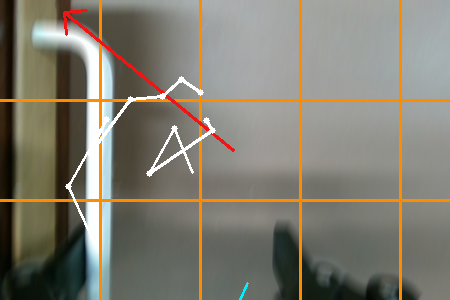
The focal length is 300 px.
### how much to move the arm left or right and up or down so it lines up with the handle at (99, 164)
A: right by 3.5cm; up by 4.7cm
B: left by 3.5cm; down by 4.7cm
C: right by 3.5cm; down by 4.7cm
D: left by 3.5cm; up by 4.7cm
D

